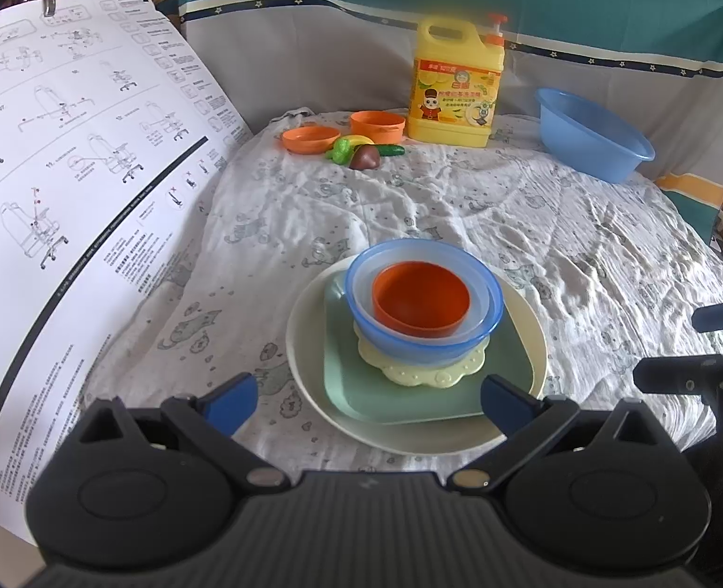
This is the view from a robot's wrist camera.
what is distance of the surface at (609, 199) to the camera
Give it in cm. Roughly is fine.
47 cm, roughly.
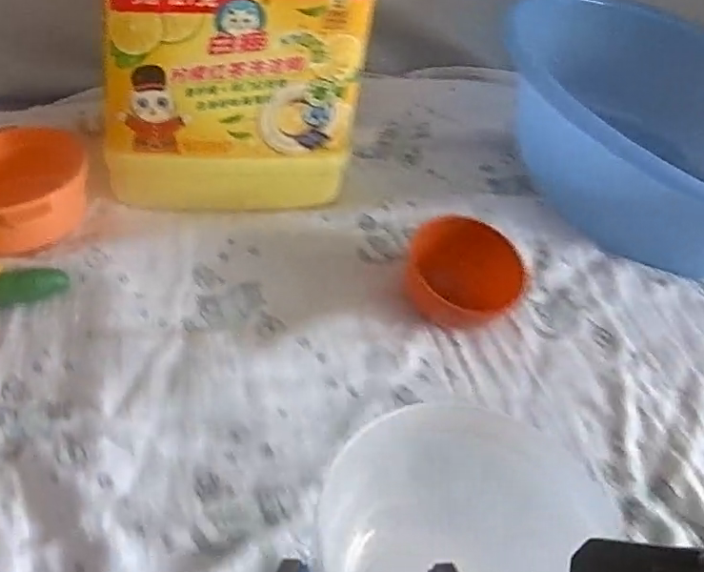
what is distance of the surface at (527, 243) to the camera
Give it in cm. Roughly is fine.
44 cm, roughly.
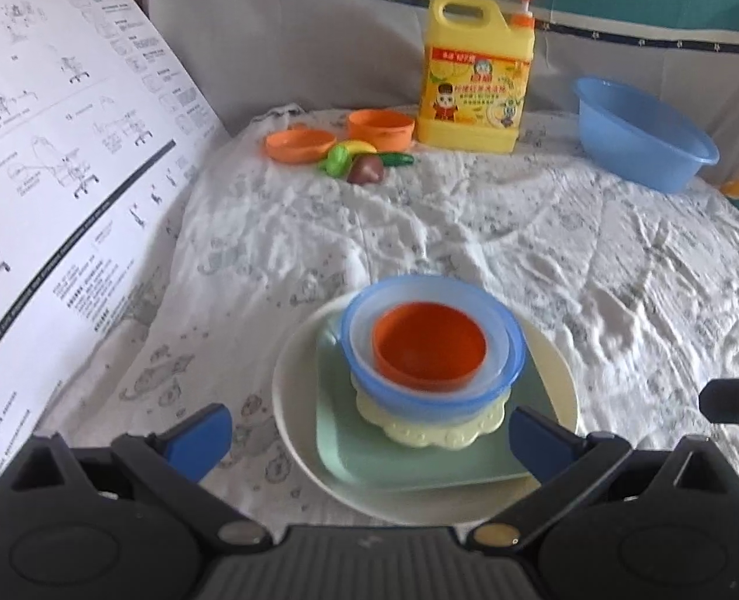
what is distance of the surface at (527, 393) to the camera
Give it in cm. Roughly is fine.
26 cm, roughly.
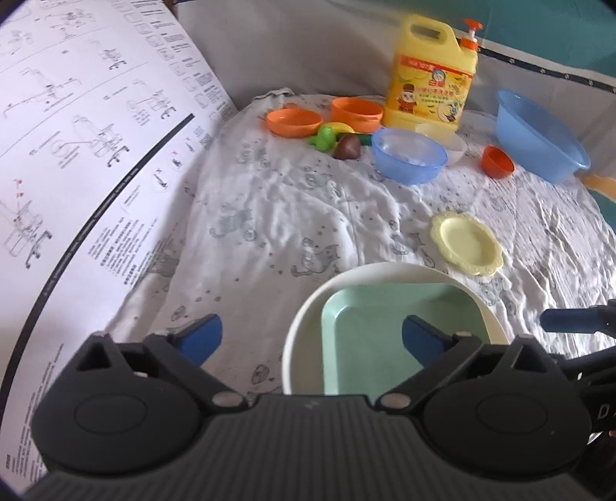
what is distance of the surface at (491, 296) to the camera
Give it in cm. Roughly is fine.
25 cm, roughly.
